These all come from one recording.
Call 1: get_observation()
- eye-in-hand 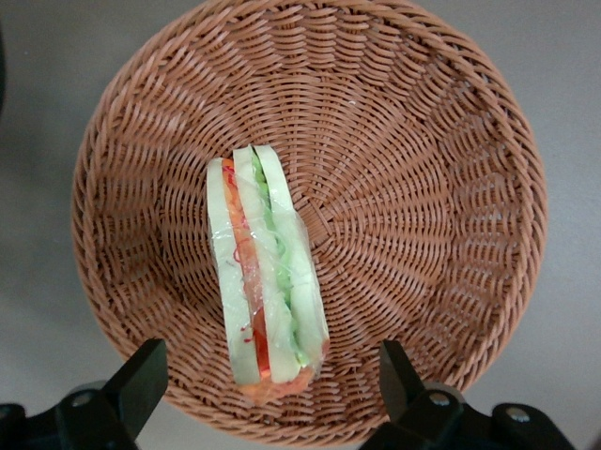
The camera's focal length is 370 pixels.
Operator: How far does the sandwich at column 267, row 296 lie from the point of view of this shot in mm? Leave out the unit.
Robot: 181
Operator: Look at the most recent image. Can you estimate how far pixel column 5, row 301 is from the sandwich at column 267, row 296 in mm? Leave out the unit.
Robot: 248
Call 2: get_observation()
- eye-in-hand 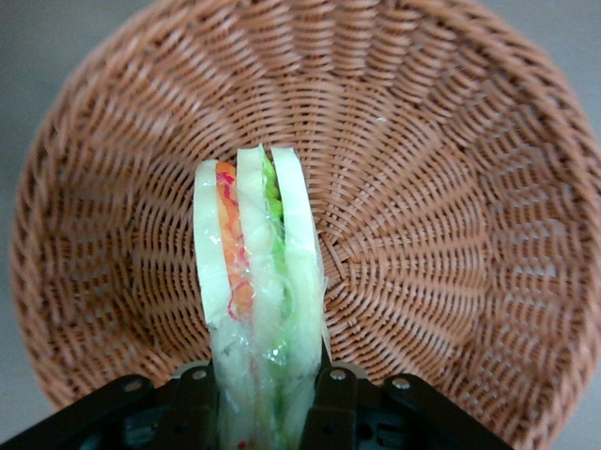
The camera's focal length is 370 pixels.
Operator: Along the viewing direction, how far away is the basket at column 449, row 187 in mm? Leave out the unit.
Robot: 210
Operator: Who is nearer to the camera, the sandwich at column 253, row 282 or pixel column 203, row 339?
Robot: sandwich at column 253, row 282
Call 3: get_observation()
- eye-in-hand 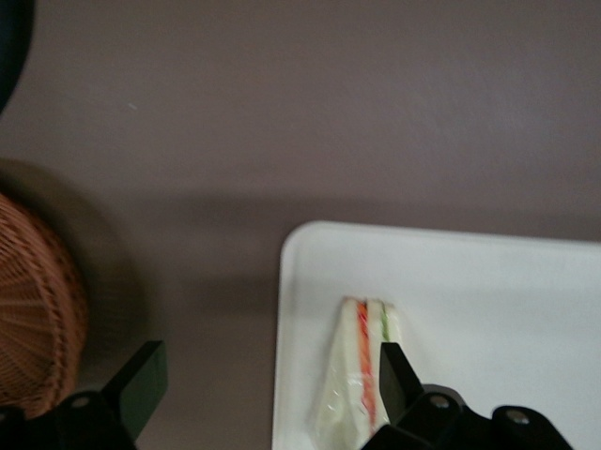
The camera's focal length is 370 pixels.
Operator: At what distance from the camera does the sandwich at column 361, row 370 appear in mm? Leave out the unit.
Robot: 308
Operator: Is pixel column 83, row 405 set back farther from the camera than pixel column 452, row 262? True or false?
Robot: false
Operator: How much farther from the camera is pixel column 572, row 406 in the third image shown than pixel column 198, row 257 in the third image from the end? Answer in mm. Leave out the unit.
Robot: 46
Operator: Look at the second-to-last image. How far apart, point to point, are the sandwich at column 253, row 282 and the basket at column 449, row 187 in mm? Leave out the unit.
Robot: 133
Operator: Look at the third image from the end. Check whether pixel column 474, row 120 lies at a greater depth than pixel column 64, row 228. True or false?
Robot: false
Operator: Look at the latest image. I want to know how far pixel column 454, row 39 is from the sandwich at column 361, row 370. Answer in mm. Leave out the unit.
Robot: 273
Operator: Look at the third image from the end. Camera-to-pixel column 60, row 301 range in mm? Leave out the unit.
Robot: 291
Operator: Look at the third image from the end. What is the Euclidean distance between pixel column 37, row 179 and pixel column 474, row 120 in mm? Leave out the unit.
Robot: 315
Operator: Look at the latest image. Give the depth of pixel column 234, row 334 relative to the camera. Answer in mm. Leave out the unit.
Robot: 341
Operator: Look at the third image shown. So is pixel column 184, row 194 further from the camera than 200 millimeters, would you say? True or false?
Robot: true
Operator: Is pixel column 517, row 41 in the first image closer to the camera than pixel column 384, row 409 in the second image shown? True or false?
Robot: false
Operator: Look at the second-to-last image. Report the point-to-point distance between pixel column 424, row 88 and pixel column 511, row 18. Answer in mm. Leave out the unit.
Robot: 78
